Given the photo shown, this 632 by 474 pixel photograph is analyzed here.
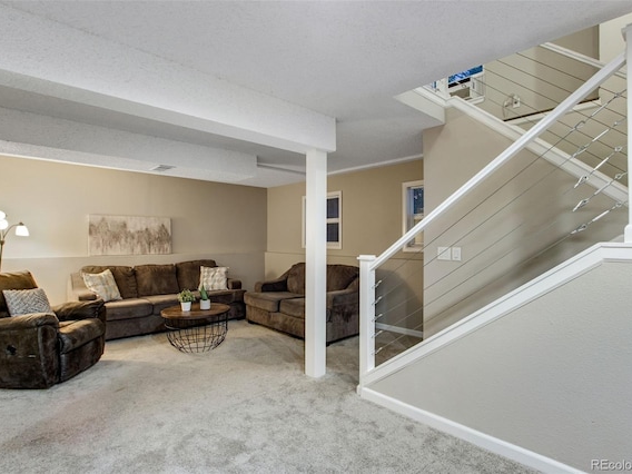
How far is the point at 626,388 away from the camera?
70.6 inches

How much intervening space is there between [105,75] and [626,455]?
11.0 ft

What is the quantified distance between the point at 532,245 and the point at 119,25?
314 cm

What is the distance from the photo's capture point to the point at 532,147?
291 centimetres

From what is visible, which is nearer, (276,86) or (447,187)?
(276,86)

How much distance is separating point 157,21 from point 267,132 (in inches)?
43.0

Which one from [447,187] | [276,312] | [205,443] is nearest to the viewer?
[205,443]

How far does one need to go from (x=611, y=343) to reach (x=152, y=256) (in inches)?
222

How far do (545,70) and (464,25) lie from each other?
7.51ft

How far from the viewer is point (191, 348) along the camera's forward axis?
4.21m

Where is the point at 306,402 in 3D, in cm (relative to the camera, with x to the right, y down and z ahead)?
(-8, 130, 284)

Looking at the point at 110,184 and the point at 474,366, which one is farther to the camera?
the point at 110,184

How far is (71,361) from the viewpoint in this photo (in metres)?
3.27

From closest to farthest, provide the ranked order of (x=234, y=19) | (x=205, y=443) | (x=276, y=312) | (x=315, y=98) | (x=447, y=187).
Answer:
(x=234, y=19) → (x=205, y=443) → (x=315, y=98) → (x=447, y=187) → (x=276, y=312)

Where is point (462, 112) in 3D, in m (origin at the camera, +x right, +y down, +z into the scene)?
(1.34, -1.14, 3.34)

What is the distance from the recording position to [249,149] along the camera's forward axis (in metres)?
4.40

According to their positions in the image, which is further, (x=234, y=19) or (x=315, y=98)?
(x=315, y=98)

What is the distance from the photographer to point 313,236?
3313 mm

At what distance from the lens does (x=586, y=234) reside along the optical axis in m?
2.70

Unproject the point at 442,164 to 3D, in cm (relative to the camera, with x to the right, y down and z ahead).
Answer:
(121, -70, 349)

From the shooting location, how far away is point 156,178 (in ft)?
19.1

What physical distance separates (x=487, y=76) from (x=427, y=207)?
161 centimetres

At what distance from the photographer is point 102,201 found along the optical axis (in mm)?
5284
